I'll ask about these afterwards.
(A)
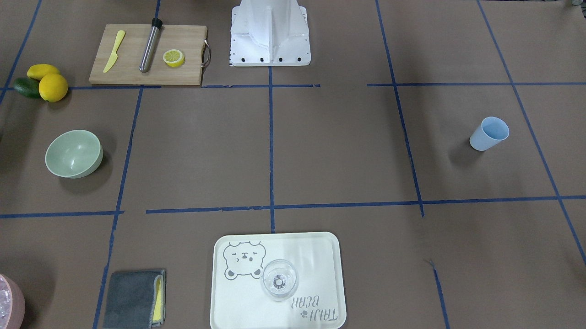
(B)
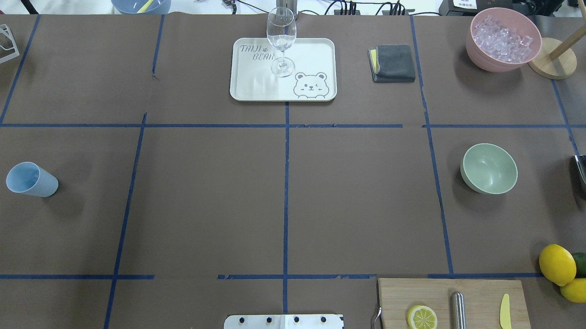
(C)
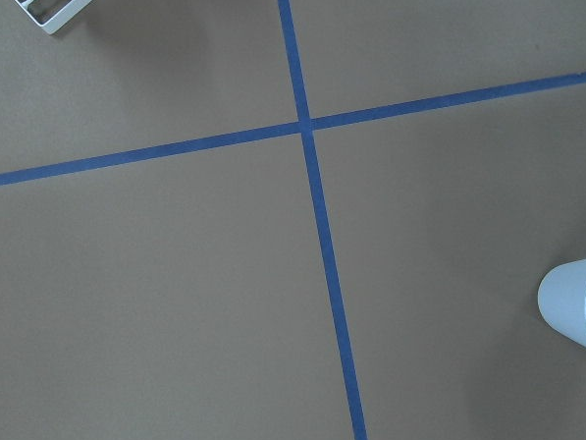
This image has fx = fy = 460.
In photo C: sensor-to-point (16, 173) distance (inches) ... 15.3
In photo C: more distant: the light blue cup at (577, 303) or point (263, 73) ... point (263, 73)
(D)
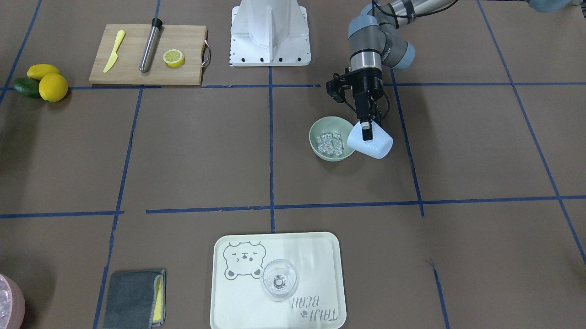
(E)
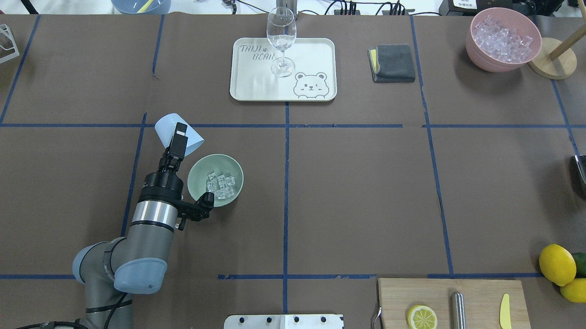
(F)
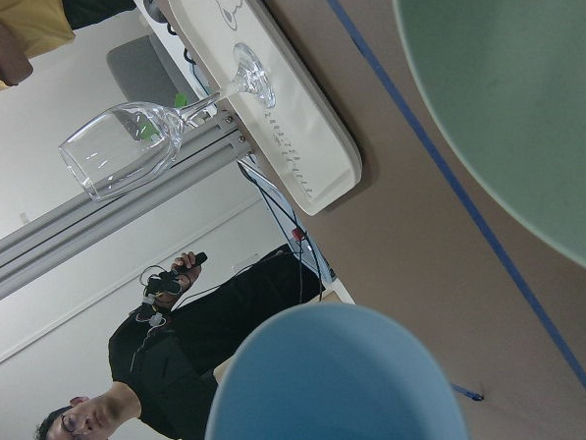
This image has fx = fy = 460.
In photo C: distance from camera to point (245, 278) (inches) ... 14.9
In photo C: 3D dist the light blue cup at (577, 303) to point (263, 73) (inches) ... 11.6
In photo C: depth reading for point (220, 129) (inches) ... 15.3
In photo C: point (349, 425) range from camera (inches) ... 14.4
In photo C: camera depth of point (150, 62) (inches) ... 15.5
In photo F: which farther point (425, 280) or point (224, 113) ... point (224, 113)
